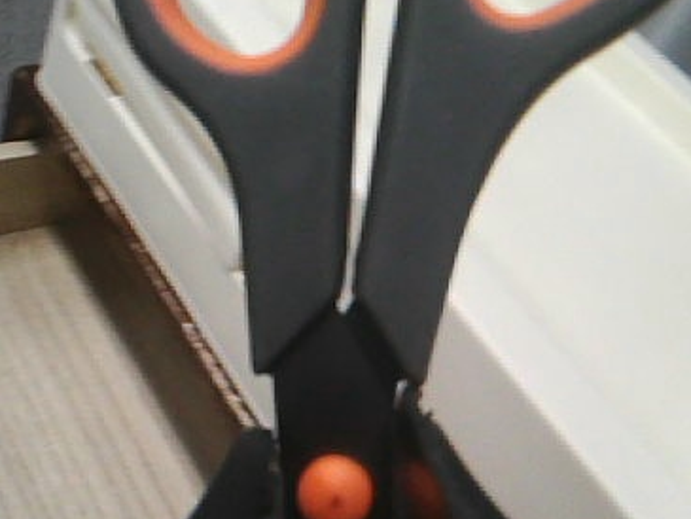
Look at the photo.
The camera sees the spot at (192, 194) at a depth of 13 in.
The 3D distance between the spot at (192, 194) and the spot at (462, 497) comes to 10 in.
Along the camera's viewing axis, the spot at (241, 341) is 13 in out.
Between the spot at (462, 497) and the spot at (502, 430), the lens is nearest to the spot at (462, 497).
